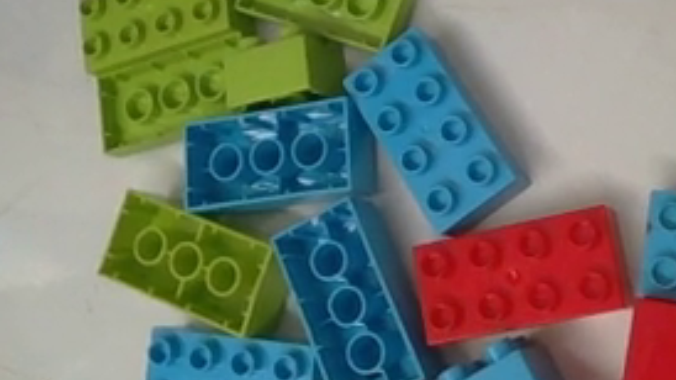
If the two vertical halves of the frame changed places, would the bluish brick located at (455,169) be found to the right of the centre line? no
Would the bluish brick located at (455,169) get closer to the centre if the camera's view shifted right? yes
